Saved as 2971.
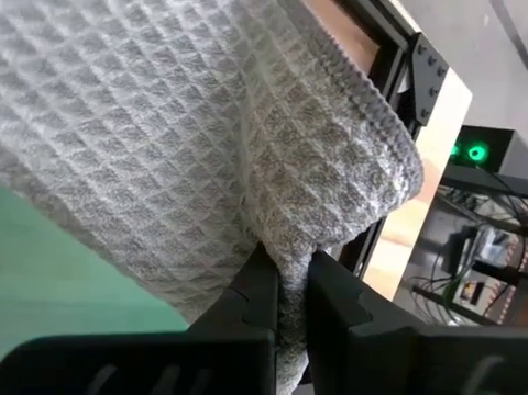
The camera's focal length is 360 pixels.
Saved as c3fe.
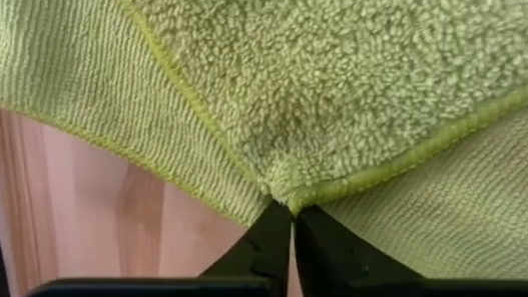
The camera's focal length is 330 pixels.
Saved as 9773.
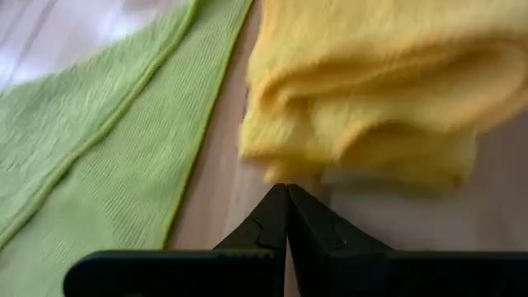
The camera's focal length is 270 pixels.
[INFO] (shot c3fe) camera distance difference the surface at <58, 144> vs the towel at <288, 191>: 4.1 centimetres.
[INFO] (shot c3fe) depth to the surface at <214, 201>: 12.1 centimetres.
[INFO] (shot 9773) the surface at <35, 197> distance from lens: 14.5 centimetres.
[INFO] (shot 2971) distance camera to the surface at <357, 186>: 10.0 centimetres.
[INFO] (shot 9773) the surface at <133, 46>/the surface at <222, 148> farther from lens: The surface at <133, 46>.
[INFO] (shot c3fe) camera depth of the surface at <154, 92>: 11.6 centimetres.
